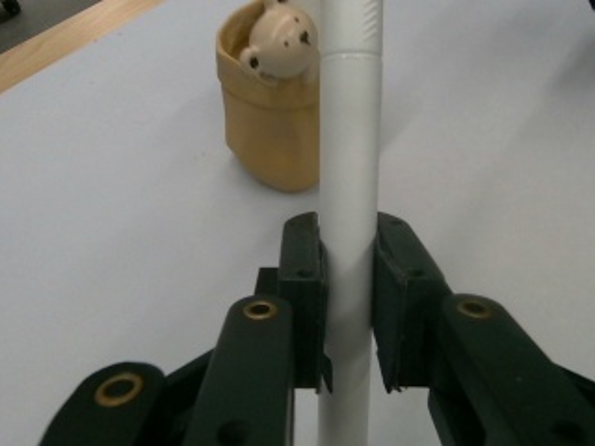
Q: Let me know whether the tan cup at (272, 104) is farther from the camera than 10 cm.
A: yep
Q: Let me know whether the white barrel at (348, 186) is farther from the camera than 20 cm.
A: nope
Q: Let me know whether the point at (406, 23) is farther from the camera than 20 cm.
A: yep
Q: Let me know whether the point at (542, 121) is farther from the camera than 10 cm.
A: yep
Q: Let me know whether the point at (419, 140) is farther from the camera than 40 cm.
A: nope
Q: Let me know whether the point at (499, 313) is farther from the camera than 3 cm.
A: yep
